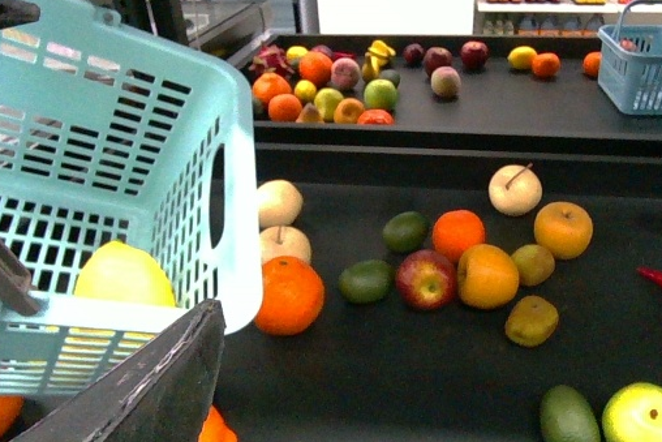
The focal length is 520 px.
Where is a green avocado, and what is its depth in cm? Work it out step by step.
Location: (570, 429)
Edges: (543, 436), (597, 422)
Apparent span = √((597 − 543)² + (436 − 422)²) = 56 px
Actual span ≈ 5.5 cm
Depth = focal length × actual span ÷ apparent span = 520 × 5.5 ÷ 56 = 51.1 cm
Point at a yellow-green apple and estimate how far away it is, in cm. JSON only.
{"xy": [648, 429], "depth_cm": 48.9}
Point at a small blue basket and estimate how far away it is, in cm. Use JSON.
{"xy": [650, 67], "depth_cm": 126.7}
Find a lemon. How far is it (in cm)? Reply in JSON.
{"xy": [124, 273], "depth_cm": 41.6}
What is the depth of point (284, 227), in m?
0.76
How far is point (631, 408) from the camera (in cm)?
50.7
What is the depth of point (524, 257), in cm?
74.7
